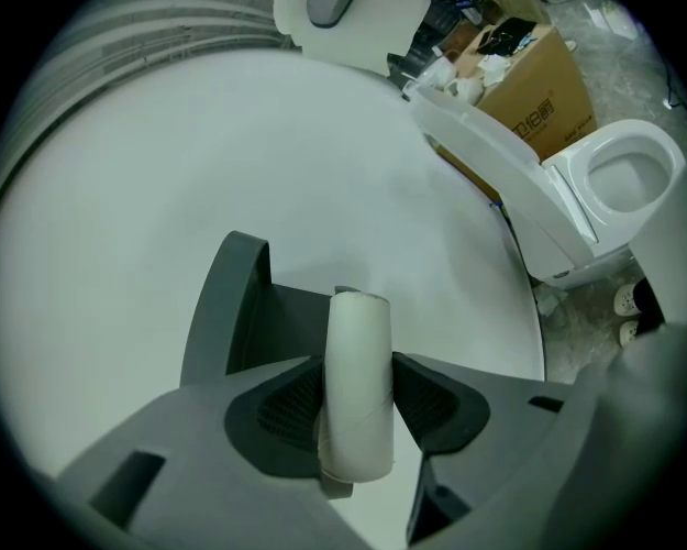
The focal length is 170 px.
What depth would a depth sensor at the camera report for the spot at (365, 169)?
around 26.9 cm
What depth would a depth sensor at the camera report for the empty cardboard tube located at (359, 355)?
around 8.7 cm
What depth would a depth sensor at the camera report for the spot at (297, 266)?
around 18.5 cm
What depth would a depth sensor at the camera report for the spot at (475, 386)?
around 4.4 cm
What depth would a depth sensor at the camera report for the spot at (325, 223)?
around 21.3 cm
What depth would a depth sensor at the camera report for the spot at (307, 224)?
around 20.6 cm
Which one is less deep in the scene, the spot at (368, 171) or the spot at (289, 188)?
the spot at (289, 188)
